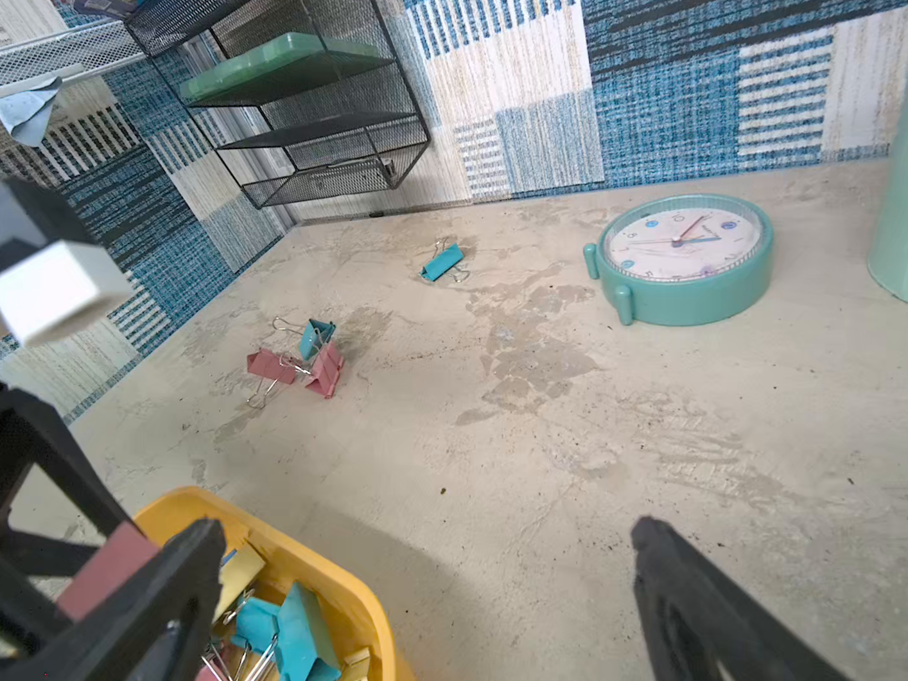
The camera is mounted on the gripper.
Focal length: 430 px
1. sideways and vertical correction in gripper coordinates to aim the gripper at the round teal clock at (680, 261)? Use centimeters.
The gripper should go 19.8 centimeters right and 3.8 centimeters down.
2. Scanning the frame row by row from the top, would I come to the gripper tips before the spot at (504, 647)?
Yes.
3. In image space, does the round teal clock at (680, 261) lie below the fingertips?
No.
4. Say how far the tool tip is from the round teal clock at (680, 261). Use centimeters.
I'd put it at 32.9 centimeters.
